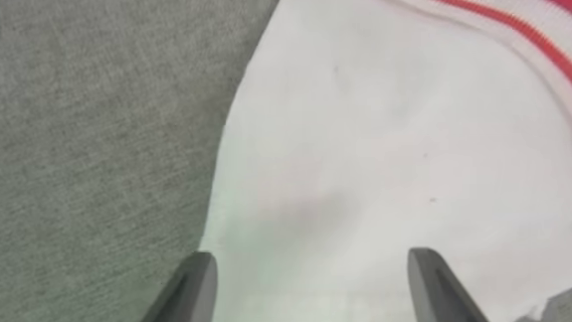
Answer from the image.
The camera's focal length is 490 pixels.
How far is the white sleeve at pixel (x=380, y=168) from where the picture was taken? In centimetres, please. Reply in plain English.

I'd say 15.2 centimeters.

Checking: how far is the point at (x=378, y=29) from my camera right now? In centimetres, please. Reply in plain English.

Depth: 16.4 centimeters.

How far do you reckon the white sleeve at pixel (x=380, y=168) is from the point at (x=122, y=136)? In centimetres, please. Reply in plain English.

My estimate is 8.0 centimeters.

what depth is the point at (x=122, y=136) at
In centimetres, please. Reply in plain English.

Maybe 15.6 centimeters.

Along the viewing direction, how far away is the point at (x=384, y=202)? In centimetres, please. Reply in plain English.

That's 14.9 centimeters.

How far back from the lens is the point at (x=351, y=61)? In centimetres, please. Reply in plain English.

Looks like 16.2 centimeters.

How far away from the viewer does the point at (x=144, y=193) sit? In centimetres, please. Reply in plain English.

About 15.3 centimeters from the camera.

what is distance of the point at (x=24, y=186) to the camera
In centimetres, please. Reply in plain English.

The depth is 15.1 centimeters.

